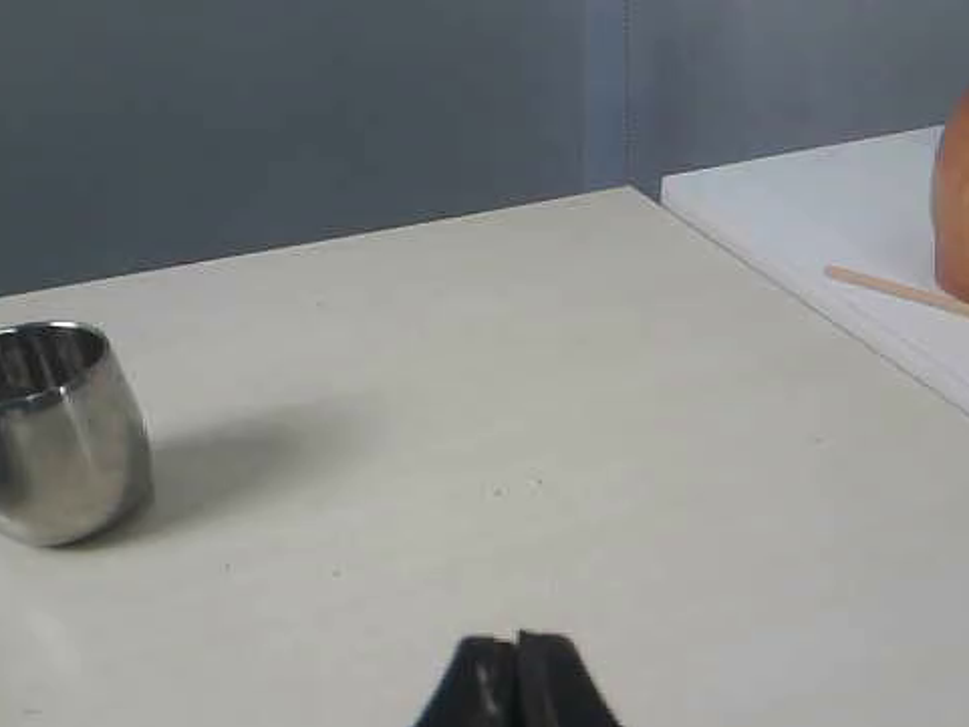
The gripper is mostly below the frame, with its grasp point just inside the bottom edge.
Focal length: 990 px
Are my fingertips within 210mm of the small steel cup at (x=43, y=433)? (yes/no)
Answer: No.
